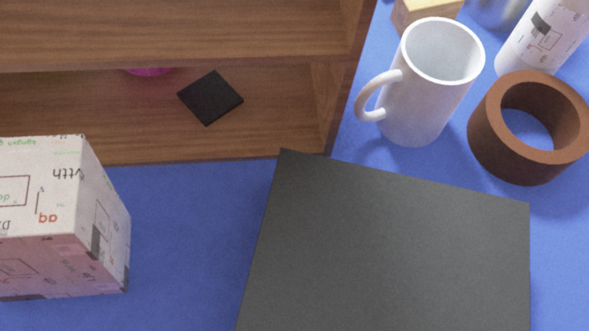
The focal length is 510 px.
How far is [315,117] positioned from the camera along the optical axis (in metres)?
0.507

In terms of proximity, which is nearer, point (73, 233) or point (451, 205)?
point (73, 233)

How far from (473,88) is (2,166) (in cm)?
44.6

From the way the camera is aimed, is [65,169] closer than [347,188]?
Yes

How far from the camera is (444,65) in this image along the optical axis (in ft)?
1.605

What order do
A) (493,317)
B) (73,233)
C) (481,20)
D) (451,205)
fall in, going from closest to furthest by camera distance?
1. (73,233)
2. (493,317)
3. (451,205)
4. (481,20)

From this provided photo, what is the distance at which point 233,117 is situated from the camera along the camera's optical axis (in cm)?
49.9

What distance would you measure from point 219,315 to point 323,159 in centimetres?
15.4

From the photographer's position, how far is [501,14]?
1.854 feet

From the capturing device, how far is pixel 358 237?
1.299 ft

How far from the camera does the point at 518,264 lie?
1.301 ft

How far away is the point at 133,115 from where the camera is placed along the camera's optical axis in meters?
0.492

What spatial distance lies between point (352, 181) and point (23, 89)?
0.329 m

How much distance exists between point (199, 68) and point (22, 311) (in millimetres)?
271

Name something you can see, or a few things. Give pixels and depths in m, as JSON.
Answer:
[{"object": "mug", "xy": [418, 94], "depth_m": 0.437}, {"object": "tile", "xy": [210, 98], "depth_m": 0.502}]

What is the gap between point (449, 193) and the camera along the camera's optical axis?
1.376 feet

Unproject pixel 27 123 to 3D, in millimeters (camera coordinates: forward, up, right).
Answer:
(479, 39, -249)

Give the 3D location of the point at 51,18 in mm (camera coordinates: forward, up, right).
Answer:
(353, 101, -167)
